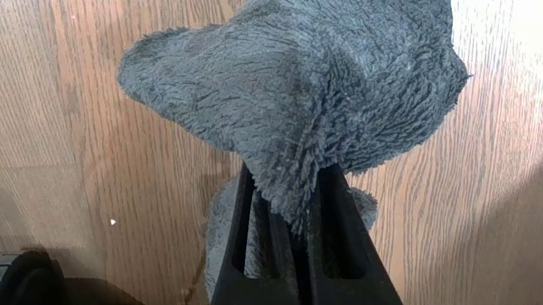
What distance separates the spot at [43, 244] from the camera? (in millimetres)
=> 544 millimetres
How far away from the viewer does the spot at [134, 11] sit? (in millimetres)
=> 443 millimetres
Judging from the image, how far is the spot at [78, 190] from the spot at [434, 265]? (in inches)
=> 19.2 inches
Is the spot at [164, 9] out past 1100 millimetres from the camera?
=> no
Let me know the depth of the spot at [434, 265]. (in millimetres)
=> 570 millimetres
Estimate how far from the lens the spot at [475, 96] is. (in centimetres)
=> 48.9 centimetres
